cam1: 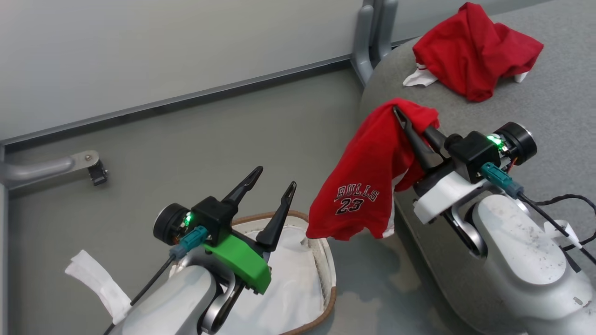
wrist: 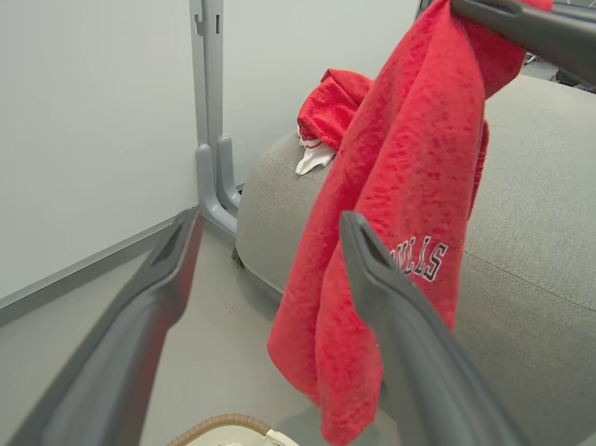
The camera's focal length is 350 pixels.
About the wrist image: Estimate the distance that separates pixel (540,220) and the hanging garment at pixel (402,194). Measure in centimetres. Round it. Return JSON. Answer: {"value_cm": 35}
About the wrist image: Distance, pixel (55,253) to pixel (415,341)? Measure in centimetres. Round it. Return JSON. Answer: {"value_cm": 71}
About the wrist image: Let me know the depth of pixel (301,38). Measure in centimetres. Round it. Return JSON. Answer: {"value_cm": 86}
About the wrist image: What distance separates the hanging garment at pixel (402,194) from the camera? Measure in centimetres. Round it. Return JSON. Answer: {"value_cm": 18}
